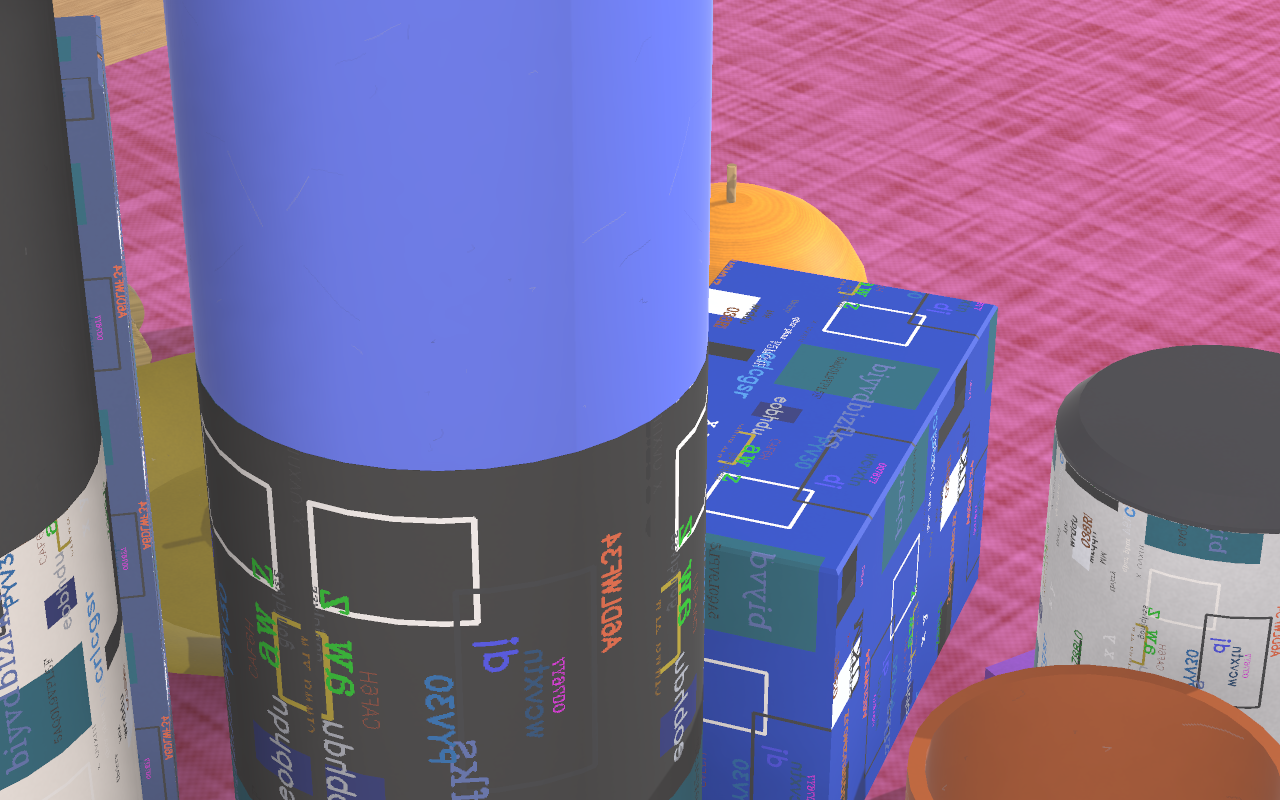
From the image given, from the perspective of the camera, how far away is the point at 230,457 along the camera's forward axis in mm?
449

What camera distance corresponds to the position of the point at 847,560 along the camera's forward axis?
0.55 meters

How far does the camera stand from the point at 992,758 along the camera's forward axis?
493 millimetres

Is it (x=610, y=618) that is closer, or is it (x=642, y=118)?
(x=642, y=118)

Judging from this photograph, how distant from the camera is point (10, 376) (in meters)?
0.40

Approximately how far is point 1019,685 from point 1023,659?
0.12 metres

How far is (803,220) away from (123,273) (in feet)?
0.76

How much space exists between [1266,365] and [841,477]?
9.5cm

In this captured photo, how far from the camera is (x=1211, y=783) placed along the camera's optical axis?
487 millimetres

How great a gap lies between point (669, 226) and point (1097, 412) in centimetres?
11.9

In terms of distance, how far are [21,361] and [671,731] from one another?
142 millimetres

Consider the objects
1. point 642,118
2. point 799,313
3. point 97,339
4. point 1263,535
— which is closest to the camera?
point 642,118

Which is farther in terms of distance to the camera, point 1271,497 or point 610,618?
point 1271,497

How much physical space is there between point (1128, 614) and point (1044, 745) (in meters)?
0.03

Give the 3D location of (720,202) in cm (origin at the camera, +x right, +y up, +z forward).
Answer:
(2.1, 5.2, 71.0)

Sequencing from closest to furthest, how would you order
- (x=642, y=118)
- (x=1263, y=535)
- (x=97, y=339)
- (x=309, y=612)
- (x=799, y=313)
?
(x=642, y=118)
(x=309, y=612)
(x=1263, y=535)
(x=97, y=339)
(x=799, y=313)

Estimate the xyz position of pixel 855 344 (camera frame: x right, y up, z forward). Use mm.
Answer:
(50, 13, 627)

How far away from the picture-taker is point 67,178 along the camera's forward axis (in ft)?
1.34

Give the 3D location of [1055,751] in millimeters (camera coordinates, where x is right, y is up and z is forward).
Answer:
(76, -65, 497)

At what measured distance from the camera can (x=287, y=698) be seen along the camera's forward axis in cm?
46.3

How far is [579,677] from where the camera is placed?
1.496 feet

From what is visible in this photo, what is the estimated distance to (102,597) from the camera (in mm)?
437
